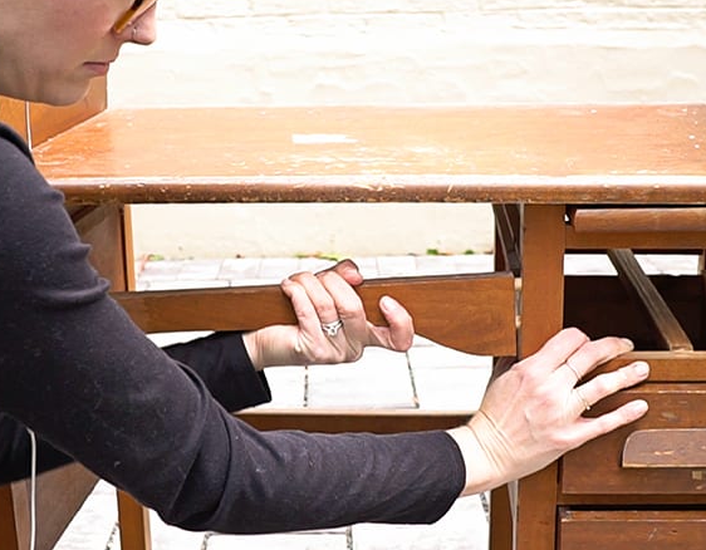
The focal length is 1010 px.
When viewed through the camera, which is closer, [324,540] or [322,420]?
[322,420]

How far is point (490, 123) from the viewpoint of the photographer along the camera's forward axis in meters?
1.65

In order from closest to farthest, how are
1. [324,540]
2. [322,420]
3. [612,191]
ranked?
[612,191], [322,420], [324,540]

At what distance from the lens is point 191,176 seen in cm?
122

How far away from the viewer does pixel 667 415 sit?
128 centimetres

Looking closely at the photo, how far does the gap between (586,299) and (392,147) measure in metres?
0.66

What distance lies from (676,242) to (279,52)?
361cm

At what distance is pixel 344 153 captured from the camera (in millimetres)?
1371

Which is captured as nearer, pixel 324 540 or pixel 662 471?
pixel 662 471

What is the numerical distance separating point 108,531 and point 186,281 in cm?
198

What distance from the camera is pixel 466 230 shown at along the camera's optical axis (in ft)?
15.9

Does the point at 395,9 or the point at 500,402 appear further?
the point at 395,9

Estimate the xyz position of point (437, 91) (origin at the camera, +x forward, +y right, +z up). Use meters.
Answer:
(4.71, 0.39, 0.86)

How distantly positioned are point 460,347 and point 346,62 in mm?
3531

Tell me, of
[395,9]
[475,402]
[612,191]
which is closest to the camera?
[612,191]

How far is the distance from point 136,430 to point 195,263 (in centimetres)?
385

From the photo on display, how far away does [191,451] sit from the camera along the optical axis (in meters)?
0.99

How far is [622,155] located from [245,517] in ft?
2.24

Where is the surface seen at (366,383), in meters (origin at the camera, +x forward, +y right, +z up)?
(3.27, 0.04, -0.35)

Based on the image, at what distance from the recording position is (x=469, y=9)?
4634 millimetres

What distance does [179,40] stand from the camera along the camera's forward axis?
4.65 m

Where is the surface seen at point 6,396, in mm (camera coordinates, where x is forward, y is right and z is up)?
(907, -314, -110)

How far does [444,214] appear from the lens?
4.78 metres
